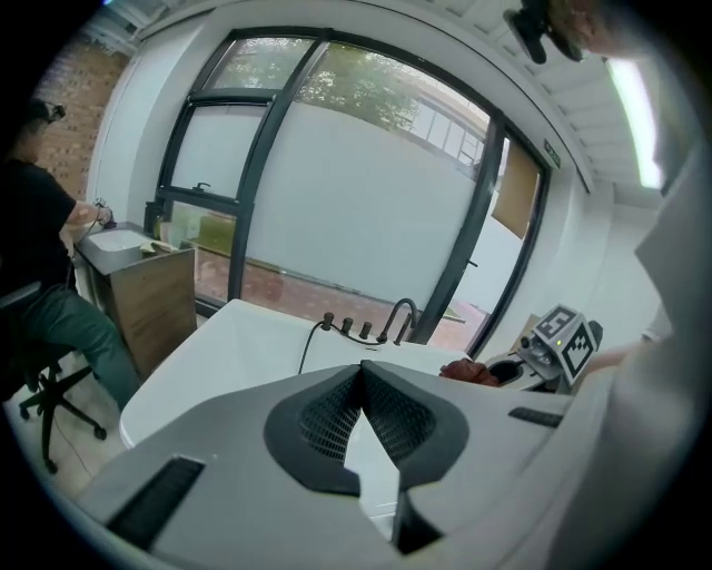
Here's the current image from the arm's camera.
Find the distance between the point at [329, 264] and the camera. about 1122 mm
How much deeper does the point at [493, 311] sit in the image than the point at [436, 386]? about 1415 mm
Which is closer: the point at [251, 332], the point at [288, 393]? the point at [288, 393]
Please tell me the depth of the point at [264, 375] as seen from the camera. about 703 mm
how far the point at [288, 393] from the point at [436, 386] about 72 mm
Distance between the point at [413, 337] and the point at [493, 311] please about 973 mm
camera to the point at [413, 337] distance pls about 1417 mm
